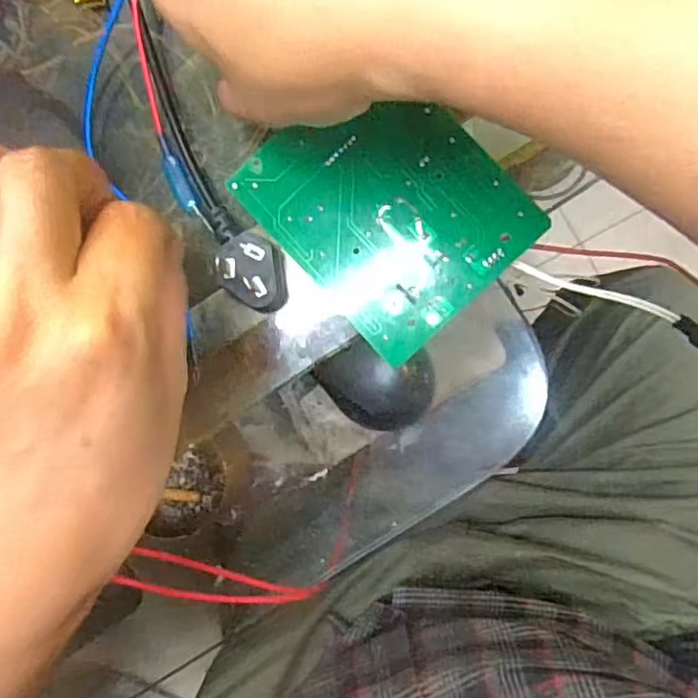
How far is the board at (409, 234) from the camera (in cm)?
27.7
